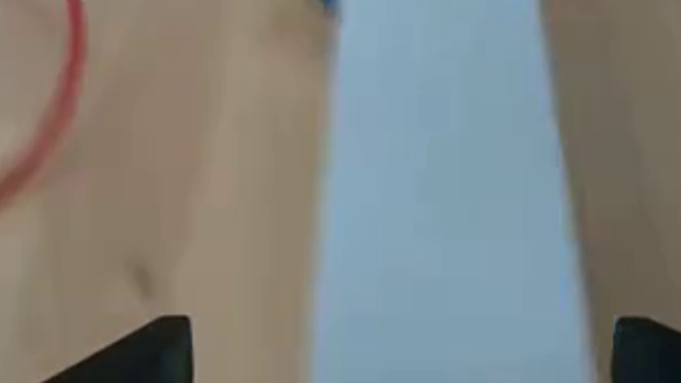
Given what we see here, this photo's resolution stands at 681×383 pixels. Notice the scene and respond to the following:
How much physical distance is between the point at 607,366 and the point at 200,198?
11.9 cm

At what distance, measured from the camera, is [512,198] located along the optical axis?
15.6 centimetres

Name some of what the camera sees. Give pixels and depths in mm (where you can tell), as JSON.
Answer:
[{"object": "loose red wire", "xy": [78, 48]}, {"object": "channel", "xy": [444, 259], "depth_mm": 148}]

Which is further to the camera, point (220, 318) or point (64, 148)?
point (64, 148)

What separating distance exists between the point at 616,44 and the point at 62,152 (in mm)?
183

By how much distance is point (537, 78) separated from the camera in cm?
17.5

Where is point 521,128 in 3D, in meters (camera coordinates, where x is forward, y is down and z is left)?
(0.167, -0.014, -0.041)

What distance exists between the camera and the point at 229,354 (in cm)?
18.2

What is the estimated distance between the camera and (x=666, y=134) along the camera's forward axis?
223mm

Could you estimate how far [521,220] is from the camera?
0.152m

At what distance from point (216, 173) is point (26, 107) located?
70mm

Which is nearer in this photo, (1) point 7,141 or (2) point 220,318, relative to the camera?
(2) point 220,318

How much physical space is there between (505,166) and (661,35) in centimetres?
12.4

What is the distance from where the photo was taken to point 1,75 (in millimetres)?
244

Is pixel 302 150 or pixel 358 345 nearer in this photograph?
pixel 358 345

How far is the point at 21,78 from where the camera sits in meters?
0.244

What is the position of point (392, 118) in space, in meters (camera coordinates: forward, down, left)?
(0.171, -0.017, -0.012)

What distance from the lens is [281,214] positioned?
0.682ft
